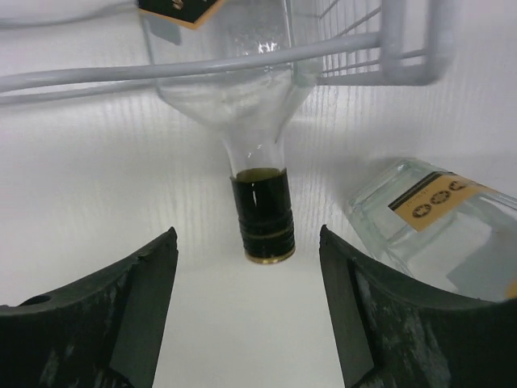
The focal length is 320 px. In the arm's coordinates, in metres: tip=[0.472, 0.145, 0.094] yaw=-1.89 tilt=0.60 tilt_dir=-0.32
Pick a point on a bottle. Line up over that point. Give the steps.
Bottle: at (430, 222)
Going straight down, the gripper lands at: (248, 230)
Offset right in the image: about 0.082 m
Offset up in the image: about 0.009 m
Image right, in the arm's axes = (cos(yaw), sin(yaw)) = (cos(-1.89), sin(-1.89)) = (-0.314, -0.949)
Image up, in the arm's axes = (-sin(yaw), cos(yaw)) = (0.949, -0.314)
Move = offset right * image right + offset up * image up = 0.082 * (-0.314, -0.949) + 0.009 * (0.949, -0.314) = (-0.017, -0.081) m
New position = tip + move = (0.472, 0.145) + (-0.017, -0.081) = (0.455, 0.064) m
Length of the move = sqrt((-0.017)^2 + (-0.081)^2) = 0.083 m
Already lined up (within 0.02 m)? 0.083 >= 0.02, so no
